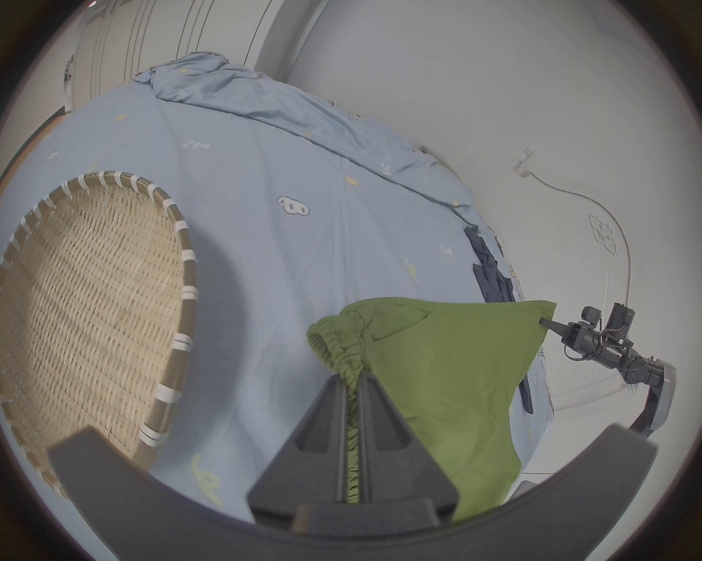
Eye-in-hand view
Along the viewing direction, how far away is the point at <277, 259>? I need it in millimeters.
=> 218 mm
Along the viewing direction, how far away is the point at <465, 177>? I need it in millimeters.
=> 1299 mm
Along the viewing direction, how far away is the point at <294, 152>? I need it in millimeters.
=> 345 mm
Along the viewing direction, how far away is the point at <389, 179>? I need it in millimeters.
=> 508 mm
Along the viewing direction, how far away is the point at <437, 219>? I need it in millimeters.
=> 559 mm
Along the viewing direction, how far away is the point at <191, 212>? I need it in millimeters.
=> 181 mm
